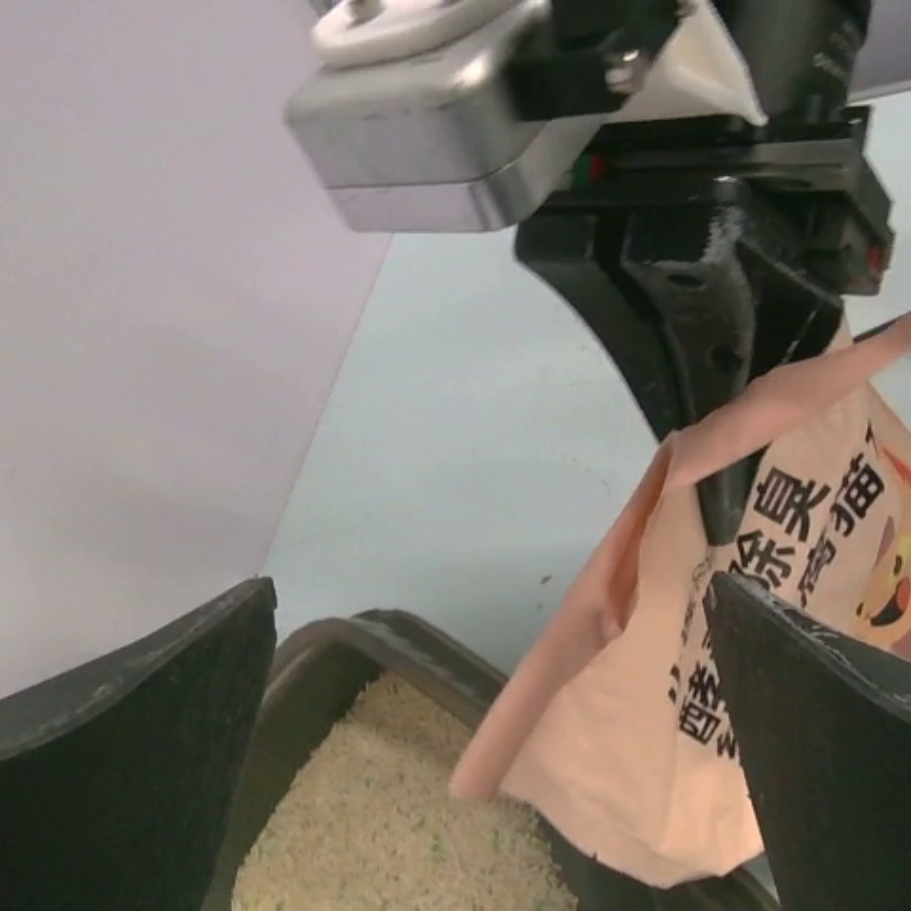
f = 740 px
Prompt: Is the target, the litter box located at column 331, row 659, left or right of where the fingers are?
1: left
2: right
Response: 1

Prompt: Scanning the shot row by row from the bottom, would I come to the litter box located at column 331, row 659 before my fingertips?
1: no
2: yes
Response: 2

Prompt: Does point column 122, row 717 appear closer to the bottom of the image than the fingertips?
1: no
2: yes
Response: 2

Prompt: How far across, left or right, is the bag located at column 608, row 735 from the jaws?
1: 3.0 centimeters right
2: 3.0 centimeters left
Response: 1

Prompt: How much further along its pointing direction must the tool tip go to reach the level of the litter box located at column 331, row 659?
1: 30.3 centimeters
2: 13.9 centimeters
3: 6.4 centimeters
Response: 2

